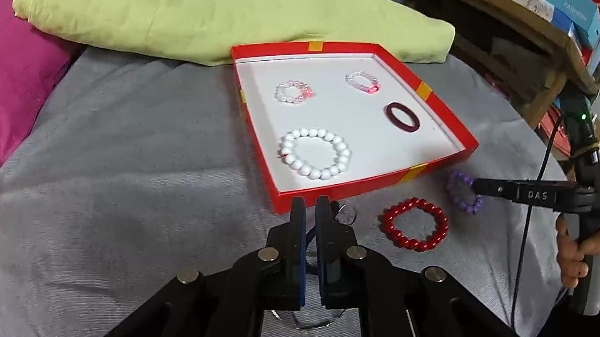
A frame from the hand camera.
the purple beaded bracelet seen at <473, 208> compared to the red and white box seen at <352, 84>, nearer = purple beaded bracelet
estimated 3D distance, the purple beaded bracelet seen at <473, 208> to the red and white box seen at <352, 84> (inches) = 9.2
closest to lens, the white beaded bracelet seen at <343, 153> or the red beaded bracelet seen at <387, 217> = red beaded bracelet
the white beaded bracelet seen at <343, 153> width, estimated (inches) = 2.8
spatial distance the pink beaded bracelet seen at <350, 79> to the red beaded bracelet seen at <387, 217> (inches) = 8.7
